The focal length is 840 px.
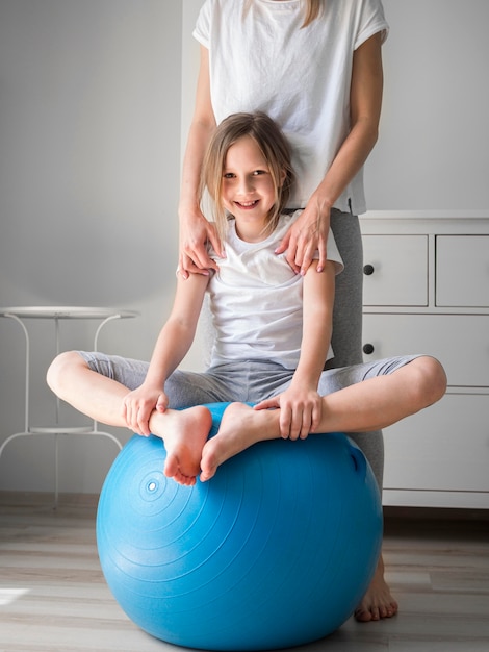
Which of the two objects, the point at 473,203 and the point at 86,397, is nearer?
the point at 86,397

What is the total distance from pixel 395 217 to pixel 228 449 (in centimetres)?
132

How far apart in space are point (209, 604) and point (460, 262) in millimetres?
1463

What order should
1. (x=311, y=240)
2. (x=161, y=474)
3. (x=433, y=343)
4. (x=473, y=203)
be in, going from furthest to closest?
(x=473, y=203), (x=433, y=343), (x=311, y=240), (x=161, y=474)

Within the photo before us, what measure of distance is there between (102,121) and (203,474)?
7.08 feet

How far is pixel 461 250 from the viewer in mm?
2488

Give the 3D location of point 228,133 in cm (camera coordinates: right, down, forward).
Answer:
(-3, -40, 174)

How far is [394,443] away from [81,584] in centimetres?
102

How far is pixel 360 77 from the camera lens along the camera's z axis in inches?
71.8

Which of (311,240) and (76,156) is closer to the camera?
(311,240)

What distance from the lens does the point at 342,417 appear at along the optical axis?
148 cm

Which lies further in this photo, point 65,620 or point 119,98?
point 119,98

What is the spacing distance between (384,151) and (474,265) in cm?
75

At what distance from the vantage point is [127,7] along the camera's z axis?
3.19 m

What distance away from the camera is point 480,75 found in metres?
3.01

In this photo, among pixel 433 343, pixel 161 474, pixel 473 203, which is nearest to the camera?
pixel 161 474

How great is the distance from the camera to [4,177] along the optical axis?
10.6 ft

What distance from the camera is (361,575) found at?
4.85 ft

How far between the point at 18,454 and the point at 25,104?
1332 mm

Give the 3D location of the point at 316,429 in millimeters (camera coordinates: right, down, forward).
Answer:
(126, 180, 1462)

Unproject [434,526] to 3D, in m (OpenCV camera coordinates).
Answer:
(0.62, 0.66, 2.75)

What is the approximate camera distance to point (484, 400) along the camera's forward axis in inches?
97.4

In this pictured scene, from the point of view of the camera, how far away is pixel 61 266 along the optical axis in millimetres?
3188
